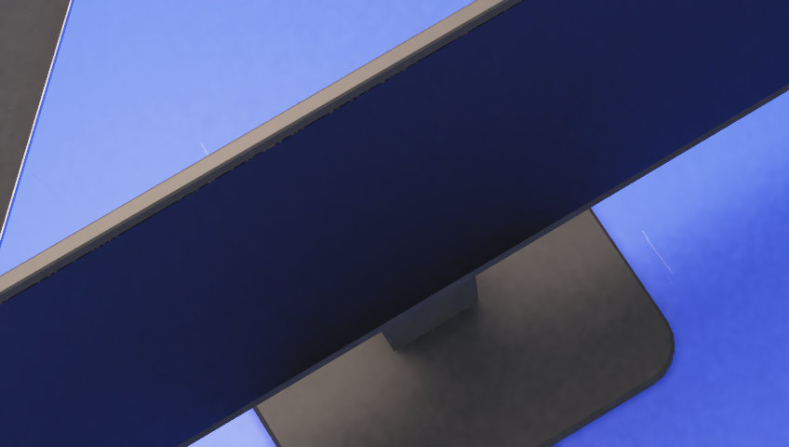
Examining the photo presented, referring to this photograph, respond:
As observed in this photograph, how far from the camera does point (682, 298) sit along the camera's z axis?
5.796 feet

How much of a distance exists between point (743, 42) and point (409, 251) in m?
0.201

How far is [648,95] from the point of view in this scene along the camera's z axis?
5.267 ft

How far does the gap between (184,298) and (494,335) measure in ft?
1.006

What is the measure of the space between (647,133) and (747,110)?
84mm

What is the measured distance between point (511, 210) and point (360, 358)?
164 mm

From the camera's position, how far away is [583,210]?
170.2cm

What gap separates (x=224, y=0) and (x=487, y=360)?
273 millimetres

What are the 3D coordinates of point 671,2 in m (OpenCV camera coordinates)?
(0.132, -0.105, 1.515)

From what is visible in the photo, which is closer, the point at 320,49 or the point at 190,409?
the point at 190,409

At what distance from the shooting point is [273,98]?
5.992 ft

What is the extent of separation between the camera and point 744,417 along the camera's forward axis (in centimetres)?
174.0

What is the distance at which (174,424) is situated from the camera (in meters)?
1.630

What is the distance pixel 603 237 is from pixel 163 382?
31.5 centimetres

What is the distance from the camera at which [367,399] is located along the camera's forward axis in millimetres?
1748

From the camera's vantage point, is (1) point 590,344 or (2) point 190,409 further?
(1) point 590,344

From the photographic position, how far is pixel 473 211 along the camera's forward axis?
160.8 centimetres

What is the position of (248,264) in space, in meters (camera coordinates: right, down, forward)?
(-0.069, 0.020, 1.501)

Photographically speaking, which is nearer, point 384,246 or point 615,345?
point 384,246

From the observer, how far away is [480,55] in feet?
4.727

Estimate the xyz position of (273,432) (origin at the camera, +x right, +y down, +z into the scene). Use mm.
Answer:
(-67, 115, 1745)
